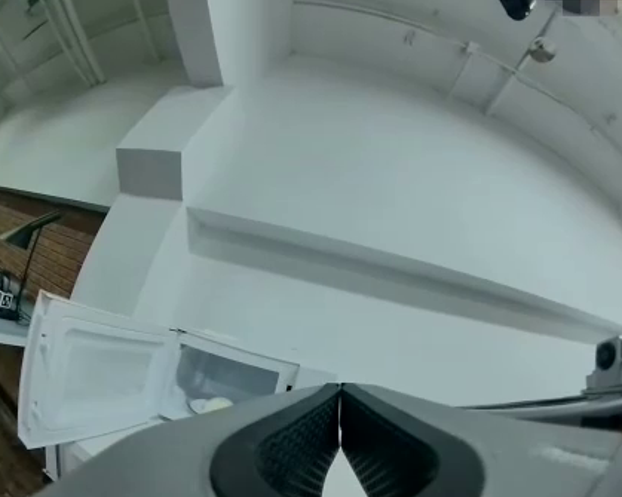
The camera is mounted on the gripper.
Depth comparison of point (337,125) and point (454,334): the farther is point (337,125).
Relative to the camera, point (195,380) sits at a depth of 66 cm.
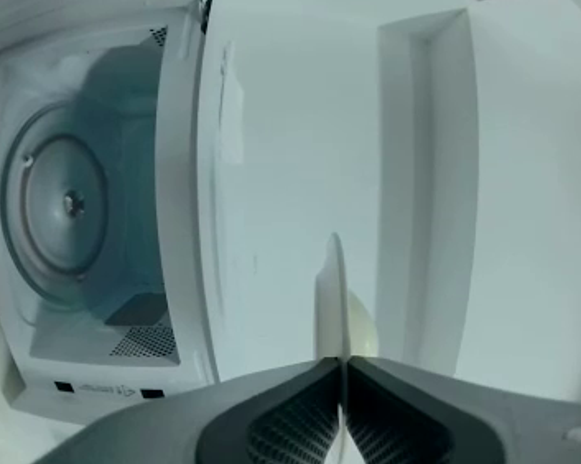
Relative to the camera, point (430,249) sits at a depth of 58 cm.
